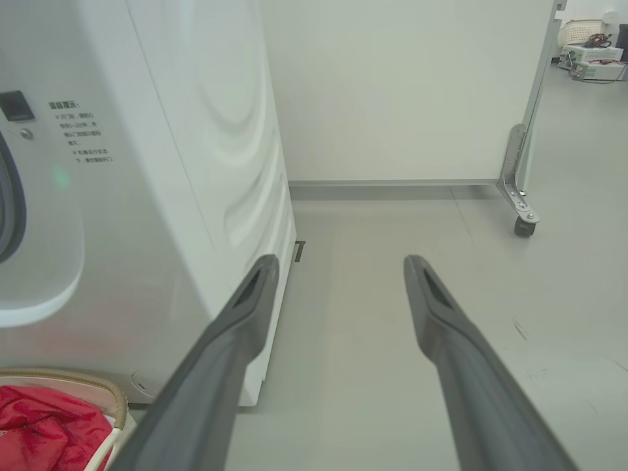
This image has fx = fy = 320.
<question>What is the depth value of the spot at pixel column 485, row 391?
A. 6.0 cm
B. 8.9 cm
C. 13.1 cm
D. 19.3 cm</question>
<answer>A</answer>
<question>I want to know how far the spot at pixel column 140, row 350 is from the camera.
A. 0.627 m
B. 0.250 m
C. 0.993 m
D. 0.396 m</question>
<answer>D</answer>
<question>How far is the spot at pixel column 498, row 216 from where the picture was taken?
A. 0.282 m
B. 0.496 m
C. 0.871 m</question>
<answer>C</answer>
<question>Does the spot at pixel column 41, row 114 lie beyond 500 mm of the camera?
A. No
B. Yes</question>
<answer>A</answer>
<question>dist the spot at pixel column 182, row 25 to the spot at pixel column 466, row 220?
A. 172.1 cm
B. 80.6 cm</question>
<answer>B</answer>
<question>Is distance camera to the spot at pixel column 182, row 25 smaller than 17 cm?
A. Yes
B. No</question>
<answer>B</answer>
